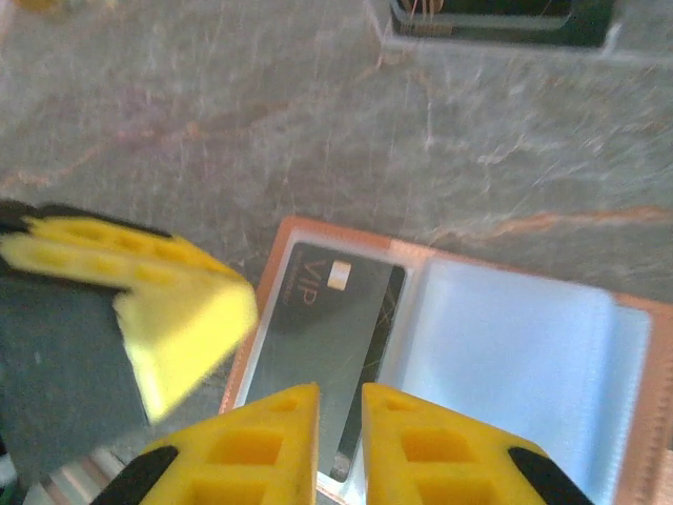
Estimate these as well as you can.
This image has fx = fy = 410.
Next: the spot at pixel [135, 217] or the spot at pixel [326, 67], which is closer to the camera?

the spot at pixel [326, 67]

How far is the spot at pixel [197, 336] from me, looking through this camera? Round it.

approximately 11 centimetres

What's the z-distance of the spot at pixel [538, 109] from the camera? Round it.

approximately 16 centimetres

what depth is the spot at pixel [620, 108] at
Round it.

approximately 15 centimetres

